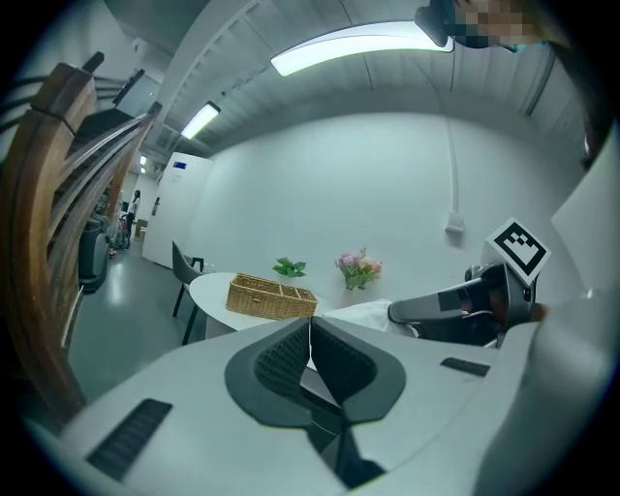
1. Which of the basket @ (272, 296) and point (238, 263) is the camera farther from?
point (238, 263)
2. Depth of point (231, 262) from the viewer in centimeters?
136.6
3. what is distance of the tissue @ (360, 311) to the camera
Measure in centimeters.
17.8
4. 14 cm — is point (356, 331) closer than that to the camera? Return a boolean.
True
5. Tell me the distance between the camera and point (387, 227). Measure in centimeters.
78.4
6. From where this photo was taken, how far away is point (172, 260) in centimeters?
91.0
